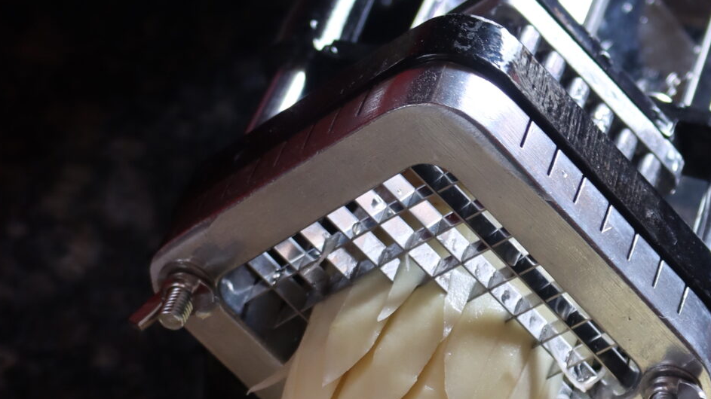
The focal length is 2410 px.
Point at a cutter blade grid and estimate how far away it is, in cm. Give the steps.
Pixel: (443, 257)
Edge pixels: (286, 239), (632, 366)
Apparent size = sqrt((632 - 286)^2 + (366 - 239)^2) = 369 px
True size: about 7.9 cm
Depth = focal length * true size / apparent size = 2410 * 7.9 / 369 = 51.6 cm
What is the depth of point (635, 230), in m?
0.499
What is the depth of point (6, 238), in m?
0.755
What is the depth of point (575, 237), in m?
0.488
